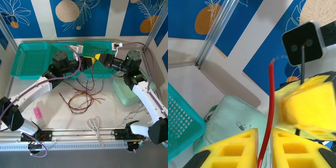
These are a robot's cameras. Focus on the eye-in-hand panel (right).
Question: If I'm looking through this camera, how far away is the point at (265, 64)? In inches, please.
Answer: 26.0 inches

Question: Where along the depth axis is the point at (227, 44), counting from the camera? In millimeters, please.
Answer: 719 millimeters

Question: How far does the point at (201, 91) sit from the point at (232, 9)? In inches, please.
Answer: 16.3 inches

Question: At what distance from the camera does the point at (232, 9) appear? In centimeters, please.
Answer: 65.8 centimeters

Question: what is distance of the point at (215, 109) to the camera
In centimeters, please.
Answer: 47.8 centimeters

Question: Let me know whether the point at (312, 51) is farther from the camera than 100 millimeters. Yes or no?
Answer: yes

